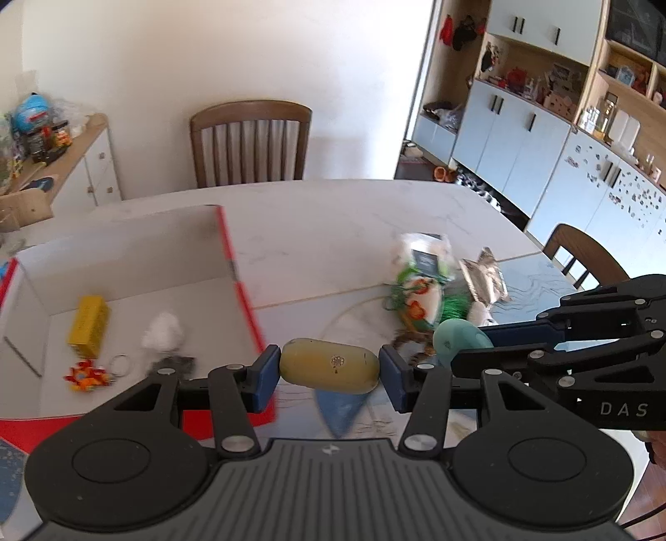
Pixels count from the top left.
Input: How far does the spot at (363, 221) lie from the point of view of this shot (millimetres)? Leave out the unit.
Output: 532
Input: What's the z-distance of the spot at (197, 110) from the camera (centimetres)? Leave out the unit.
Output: 96.3
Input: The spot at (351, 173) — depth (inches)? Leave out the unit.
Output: 56.7
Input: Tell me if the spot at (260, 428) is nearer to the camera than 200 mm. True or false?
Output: False
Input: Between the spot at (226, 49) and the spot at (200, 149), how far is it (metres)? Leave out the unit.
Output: 0.386
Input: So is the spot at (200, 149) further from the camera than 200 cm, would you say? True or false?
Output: False
